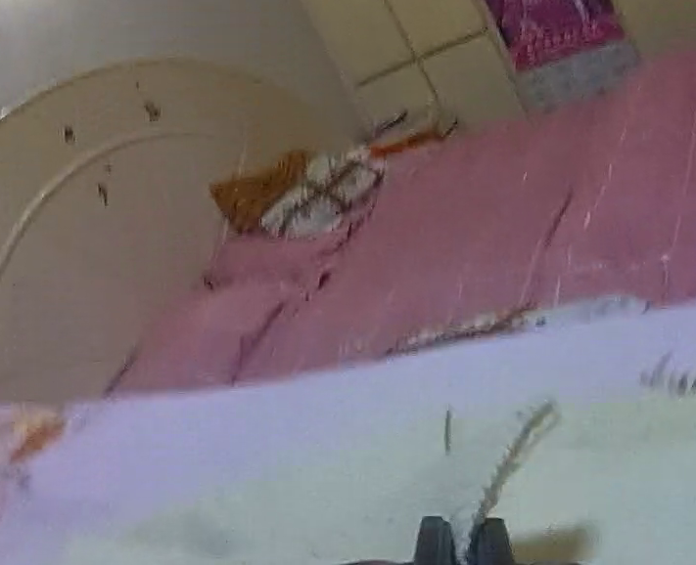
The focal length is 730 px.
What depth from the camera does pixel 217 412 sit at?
1.476 ft

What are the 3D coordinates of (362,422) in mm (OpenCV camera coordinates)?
(7, 68, 353)

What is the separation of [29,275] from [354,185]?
84.1cm

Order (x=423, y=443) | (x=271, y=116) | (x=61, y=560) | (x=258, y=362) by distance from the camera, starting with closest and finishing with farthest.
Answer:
(x=423, y=443), (x=61, y=560), (x=258, y=362), (x=271, y=116)

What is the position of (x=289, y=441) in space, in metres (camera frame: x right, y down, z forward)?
(-0.032, 0.082, 0.376)

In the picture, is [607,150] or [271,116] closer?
[607,150]

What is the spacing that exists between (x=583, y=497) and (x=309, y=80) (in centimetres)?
230.3

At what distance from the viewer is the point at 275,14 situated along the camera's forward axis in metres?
2.331

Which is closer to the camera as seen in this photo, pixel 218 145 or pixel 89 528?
pixel 89 528

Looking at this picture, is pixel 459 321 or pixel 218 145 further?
pixel 218 145

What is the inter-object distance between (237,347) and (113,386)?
0.329 metres

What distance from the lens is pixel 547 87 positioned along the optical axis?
2.283 meters

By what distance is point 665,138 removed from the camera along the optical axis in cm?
113.7

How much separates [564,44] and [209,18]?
110.2 centimetres

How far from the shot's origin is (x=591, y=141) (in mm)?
1377

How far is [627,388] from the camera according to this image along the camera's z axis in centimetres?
27.3

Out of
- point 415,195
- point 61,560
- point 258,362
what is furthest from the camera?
point 415,195

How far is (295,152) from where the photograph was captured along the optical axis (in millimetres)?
2175

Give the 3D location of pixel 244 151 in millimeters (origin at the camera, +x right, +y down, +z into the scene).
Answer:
(-294, -368, 2009)

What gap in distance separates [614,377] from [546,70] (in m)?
2.170

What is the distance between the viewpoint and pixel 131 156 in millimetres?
1693

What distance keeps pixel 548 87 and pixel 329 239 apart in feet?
3.546

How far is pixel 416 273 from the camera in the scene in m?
1.260
